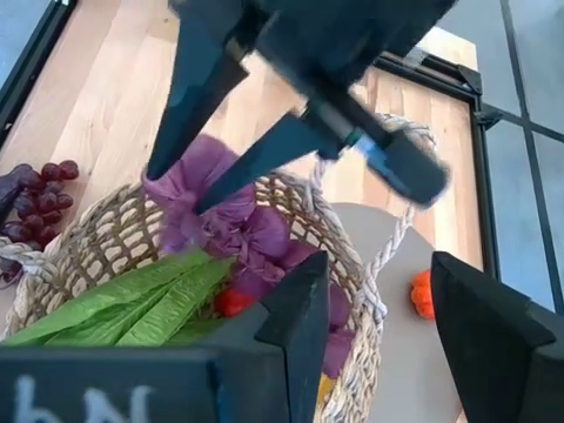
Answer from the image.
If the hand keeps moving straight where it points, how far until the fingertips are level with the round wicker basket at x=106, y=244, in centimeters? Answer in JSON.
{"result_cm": 19.3}
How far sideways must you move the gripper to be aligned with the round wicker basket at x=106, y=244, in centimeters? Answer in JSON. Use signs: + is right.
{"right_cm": -20.6}
